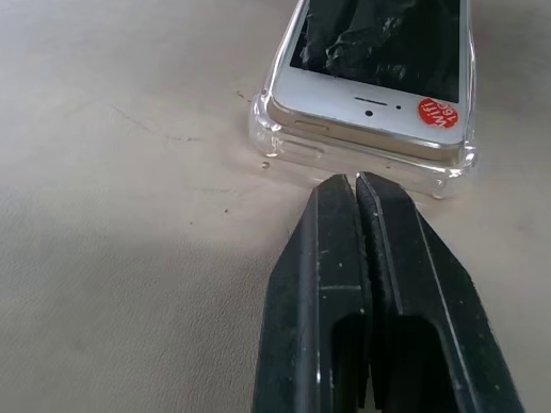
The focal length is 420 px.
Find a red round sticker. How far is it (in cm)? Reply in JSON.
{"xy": [435, 112], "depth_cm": 10.9}
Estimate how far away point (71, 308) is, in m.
0.083
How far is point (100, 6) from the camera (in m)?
0.141
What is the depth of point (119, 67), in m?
0.125
